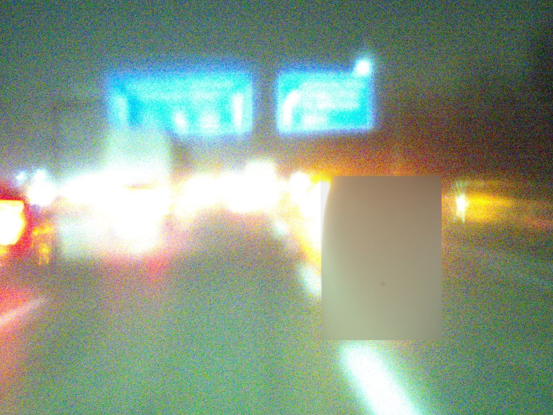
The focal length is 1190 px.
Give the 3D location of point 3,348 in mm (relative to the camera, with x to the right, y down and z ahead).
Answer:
(-2594, 1329, 11291)

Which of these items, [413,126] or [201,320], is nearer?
[201,320]

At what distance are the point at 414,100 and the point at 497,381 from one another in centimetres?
6851

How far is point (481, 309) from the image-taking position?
1475cm

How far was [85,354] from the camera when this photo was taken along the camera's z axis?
1106 centimetres

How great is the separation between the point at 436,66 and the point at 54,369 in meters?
68.6

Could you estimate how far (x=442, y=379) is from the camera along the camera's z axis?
32.2ft

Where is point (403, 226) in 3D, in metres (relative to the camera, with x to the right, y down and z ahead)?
(3.28, 0.49, 30.60)

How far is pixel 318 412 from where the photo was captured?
8.27 meters

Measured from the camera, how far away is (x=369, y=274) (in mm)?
77576

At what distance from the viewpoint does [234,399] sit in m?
8.66

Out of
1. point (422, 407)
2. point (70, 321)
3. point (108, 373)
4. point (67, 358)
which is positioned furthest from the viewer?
point (70, 321)

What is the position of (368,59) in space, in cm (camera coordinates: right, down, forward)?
(605, -960, 7736)

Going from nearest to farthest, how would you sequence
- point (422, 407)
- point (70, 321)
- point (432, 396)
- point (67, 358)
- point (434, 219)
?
point (422, 407) → point (432, 396) → point (67, 358) → point (70, 321) → point (434, 219)

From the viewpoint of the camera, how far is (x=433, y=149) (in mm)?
77214

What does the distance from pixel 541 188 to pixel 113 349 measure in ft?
74.0

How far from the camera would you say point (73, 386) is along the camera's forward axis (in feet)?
30.6

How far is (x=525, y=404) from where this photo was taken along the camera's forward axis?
8.52m

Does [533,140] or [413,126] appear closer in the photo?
[533,140]

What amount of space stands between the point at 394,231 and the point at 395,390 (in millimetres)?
21654

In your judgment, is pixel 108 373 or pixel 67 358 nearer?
pixel 108 373

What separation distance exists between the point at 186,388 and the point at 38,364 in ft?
5.99

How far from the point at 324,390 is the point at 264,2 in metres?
69.0
